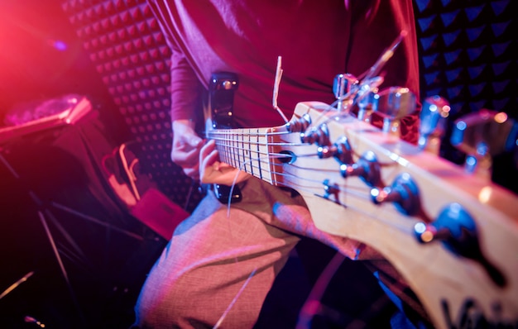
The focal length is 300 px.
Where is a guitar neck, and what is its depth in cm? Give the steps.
Pixel: (246, 150)
Edges: (211, 130), (271, 165)
Size in pixels = sqrt((271 - 211)^2 + (165 - 130)^2) = 69 px
Physical size: about 13.0 cm
Depth = focal length * physical size / size in pixels = 300 * 13.0 / 69 = 56.5 cm
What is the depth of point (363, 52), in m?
0.570
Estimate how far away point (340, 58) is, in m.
0.596
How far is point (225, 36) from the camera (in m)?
0.661
